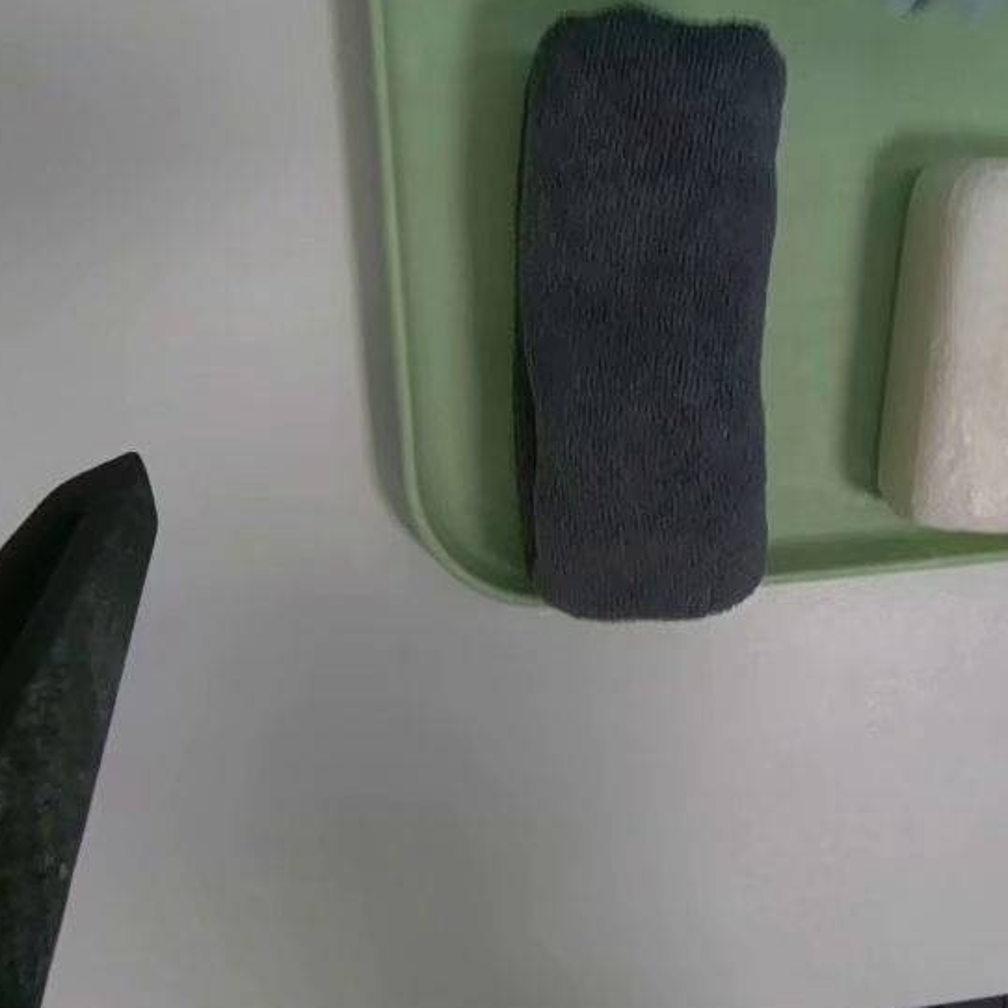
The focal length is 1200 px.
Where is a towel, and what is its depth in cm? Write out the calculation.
Location: (648, 313)
Endpoints: (631, 619), (655, 12)
Span in the image = √((655 − 631)² + (619 − 12)²) = 607 px
True span ≈ 12.5 cm
Distance = focal length × true span / span in the image = 1200 × 12.5 / 607 = 24.7 cm
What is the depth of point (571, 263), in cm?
24.5
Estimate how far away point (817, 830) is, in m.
0.333
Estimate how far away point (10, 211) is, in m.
0.263
